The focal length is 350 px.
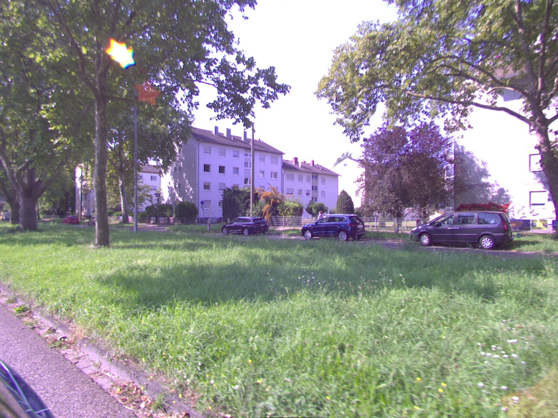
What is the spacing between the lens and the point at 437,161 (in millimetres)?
27973

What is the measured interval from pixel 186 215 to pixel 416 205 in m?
32.3

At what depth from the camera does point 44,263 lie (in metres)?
7.18

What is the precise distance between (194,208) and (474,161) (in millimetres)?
35787

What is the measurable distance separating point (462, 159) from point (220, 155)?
38.0 metres

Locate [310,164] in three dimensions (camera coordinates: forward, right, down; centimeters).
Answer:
(7702, 701, -950)

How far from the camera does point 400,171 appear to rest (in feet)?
94.1

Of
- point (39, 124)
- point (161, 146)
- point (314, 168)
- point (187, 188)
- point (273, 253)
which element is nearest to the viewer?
point (273, 253)

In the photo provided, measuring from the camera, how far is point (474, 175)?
93.6 ft

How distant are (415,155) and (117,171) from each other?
131 feet

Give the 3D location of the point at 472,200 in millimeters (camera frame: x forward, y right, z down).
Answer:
(28626, 16181, -654)

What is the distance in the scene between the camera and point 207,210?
179 ft

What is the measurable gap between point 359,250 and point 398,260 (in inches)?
74.2

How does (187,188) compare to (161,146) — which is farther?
(187,188)

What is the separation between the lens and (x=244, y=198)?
126 feet

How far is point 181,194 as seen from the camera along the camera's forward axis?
56443 millimetres

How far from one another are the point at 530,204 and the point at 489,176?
3.54 meters

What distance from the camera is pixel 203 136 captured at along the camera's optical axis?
56067 millimetres

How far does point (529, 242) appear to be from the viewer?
1564cm

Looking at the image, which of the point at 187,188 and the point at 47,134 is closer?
the point at 47,134

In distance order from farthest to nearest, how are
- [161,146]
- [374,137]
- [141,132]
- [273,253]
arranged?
[161,146], [141,132], [374,137], [273,253]

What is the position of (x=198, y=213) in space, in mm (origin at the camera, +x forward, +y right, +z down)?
(53444, -12172, 605)

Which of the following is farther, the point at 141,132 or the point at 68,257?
the point at 141,132
